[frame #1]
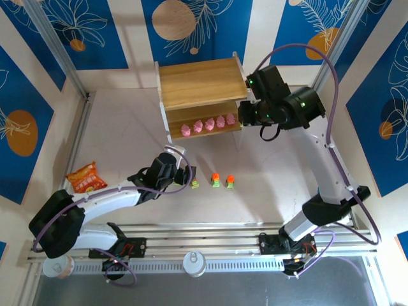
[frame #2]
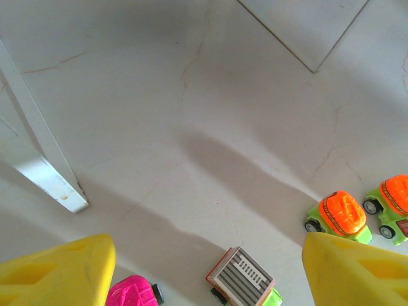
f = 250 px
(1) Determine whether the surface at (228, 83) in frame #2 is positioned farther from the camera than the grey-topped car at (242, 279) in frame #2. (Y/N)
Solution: Y.
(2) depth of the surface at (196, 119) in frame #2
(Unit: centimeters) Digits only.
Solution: 23.6
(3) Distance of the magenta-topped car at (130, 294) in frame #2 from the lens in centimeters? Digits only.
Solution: 13.8
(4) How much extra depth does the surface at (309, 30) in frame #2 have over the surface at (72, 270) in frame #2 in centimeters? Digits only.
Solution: 26.0
